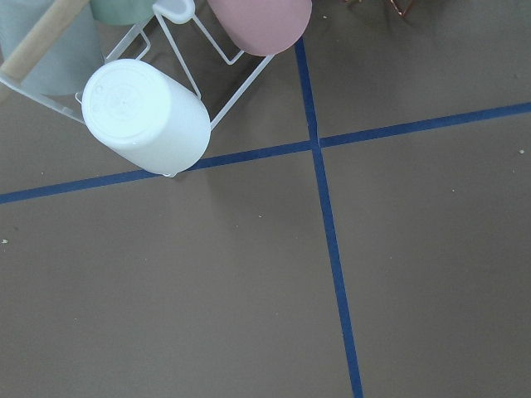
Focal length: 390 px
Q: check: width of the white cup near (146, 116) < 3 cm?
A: no
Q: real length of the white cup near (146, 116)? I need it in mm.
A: 101 mm.
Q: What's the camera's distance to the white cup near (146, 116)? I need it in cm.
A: Roughly 23.8 cm from the viewpoint.
